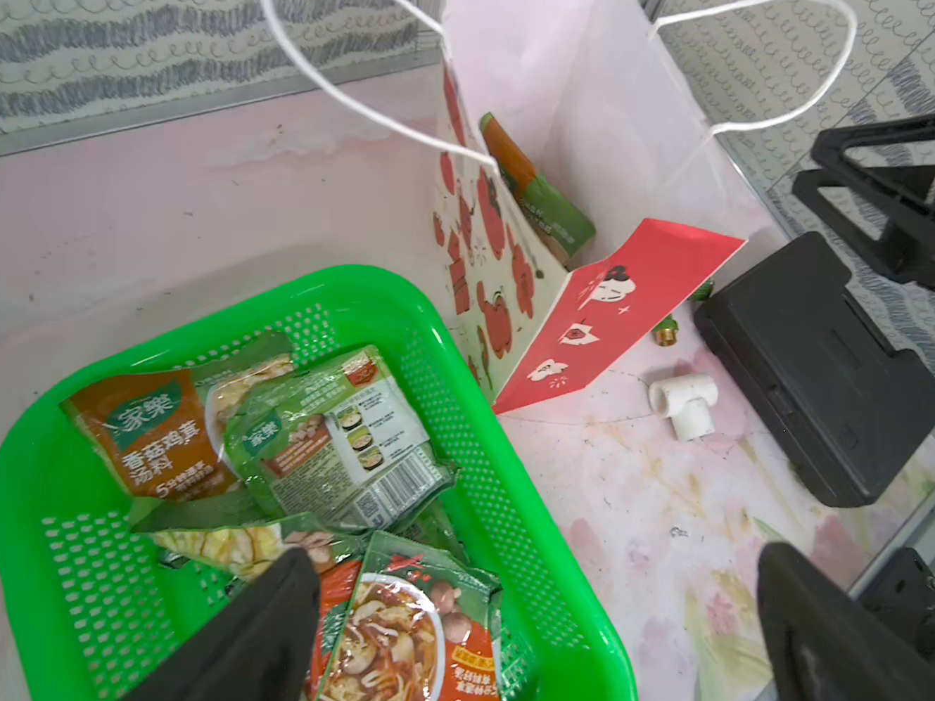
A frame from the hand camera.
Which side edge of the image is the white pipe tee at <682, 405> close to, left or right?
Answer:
right
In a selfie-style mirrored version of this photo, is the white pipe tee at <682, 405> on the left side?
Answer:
yes
